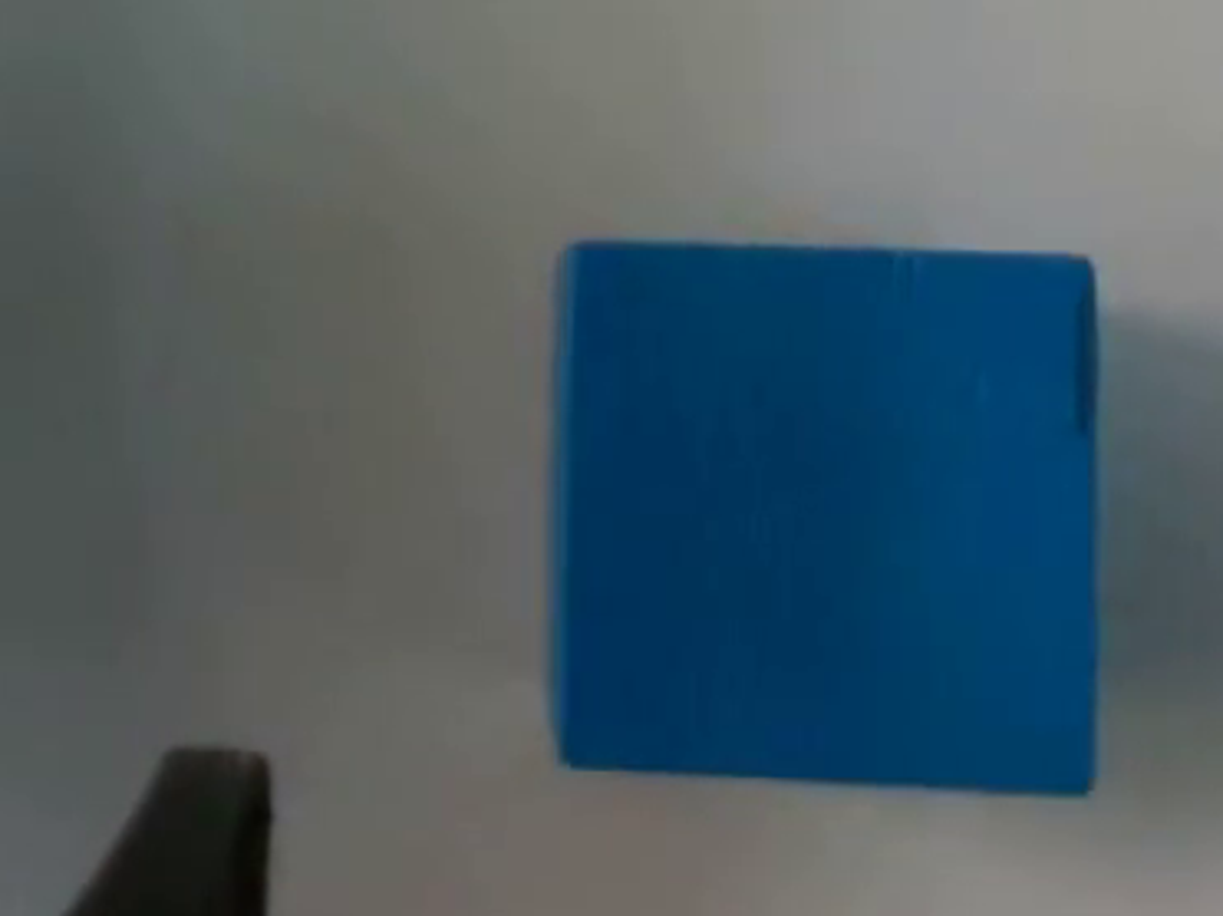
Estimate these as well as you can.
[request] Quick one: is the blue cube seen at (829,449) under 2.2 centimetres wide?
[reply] no
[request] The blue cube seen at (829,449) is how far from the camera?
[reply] About 18.7 centimetres.
